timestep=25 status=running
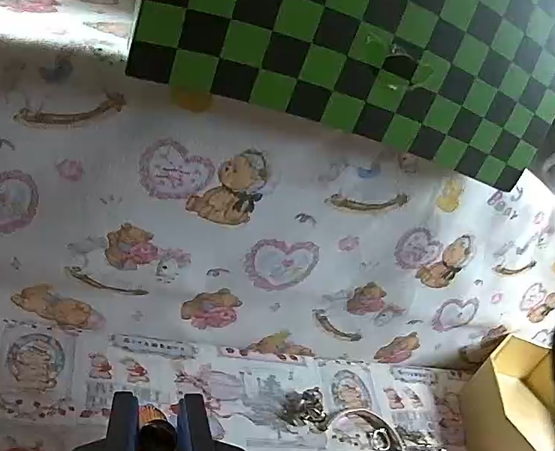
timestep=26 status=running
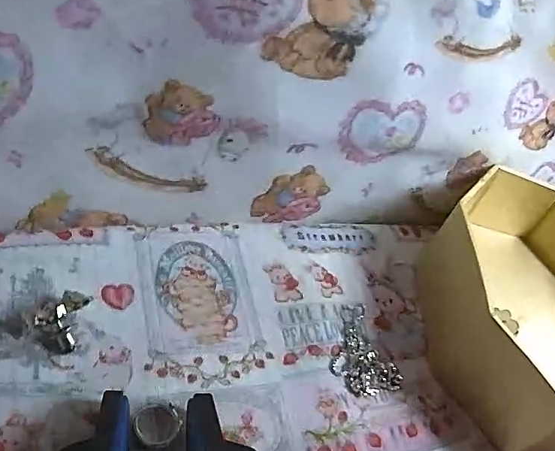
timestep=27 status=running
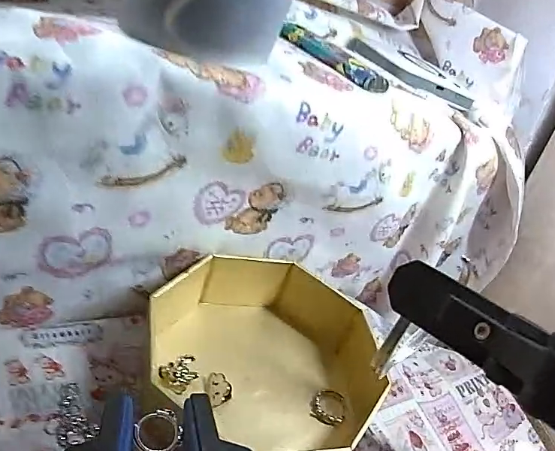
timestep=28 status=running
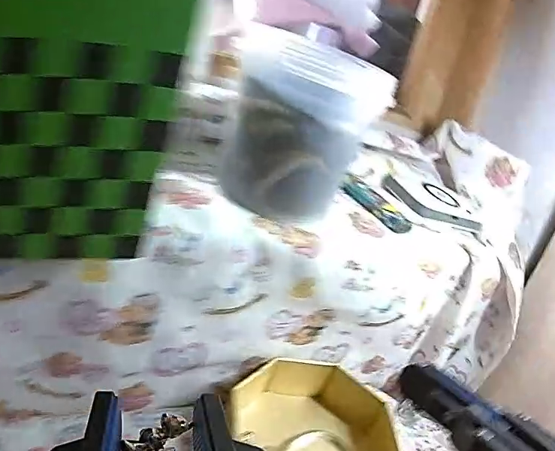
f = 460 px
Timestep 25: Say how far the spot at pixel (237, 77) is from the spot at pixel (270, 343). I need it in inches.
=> 6.2 inches
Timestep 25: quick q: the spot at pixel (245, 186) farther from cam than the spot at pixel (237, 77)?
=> Yes
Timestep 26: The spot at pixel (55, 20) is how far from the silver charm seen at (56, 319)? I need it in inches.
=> 3.3 inches
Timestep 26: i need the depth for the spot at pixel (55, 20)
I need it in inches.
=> 3.6 inches
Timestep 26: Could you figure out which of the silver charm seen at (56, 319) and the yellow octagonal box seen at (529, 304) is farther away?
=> The yellow octagonal box
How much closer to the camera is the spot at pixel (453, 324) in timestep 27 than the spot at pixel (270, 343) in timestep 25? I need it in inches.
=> 4.6 inches
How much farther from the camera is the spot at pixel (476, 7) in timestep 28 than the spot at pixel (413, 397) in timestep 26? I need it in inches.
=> 11.0 inches
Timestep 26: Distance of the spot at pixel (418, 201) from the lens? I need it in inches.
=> 7.8 inches
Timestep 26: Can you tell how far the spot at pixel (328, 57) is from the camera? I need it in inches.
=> 5.0 inches
